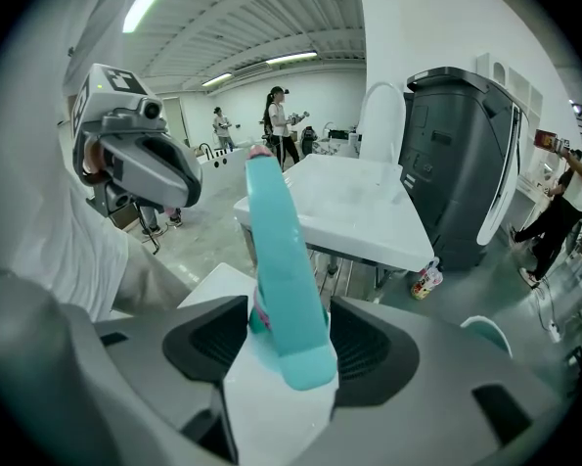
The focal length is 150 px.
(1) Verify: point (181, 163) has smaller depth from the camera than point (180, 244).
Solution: yes
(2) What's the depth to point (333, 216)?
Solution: around 13.2 inches
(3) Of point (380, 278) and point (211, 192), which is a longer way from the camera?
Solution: point (211, 192)
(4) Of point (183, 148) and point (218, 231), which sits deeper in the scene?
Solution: point (218, 231)
